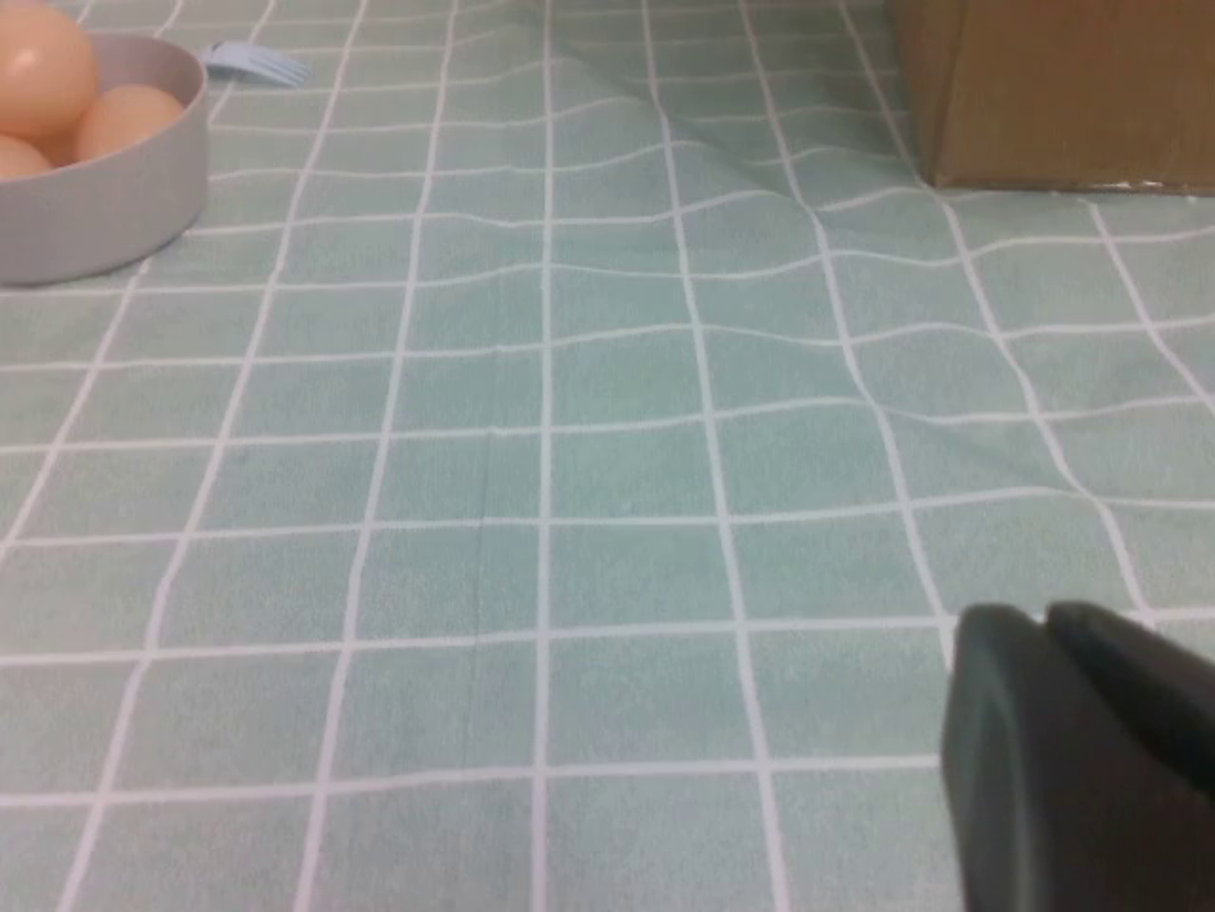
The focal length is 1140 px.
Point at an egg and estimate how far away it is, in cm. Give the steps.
Pixel: (128, 114)
Endpoints: (75, 140), (168, 94)
Span in the image = √((168 - 75)² + (140 - 94)²) = 104 px
Real span ≈ 3.7 cm
Depth = focal length · real span / span in the image = 1140 · 3.7 / 104 = 40.6 cm
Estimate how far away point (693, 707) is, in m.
0.26
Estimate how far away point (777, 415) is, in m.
0.34
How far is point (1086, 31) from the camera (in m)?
0.38
